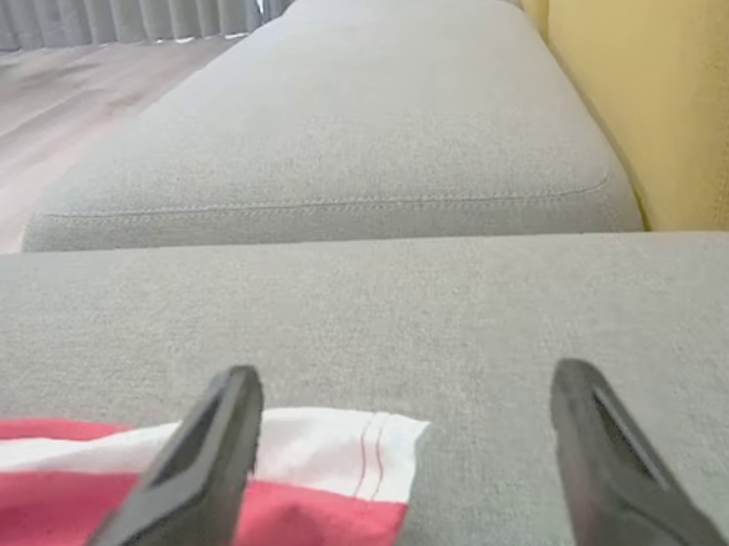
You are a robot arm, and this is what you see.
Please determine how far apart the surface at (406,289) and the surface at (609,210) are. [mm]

317 millimetres

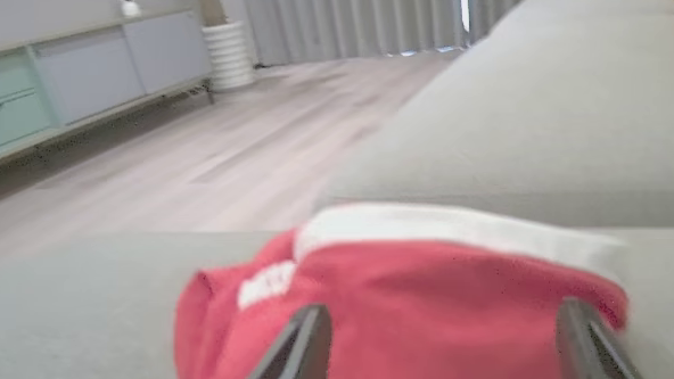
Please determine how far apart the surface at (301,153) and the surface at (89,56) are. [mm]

1137 millimetres

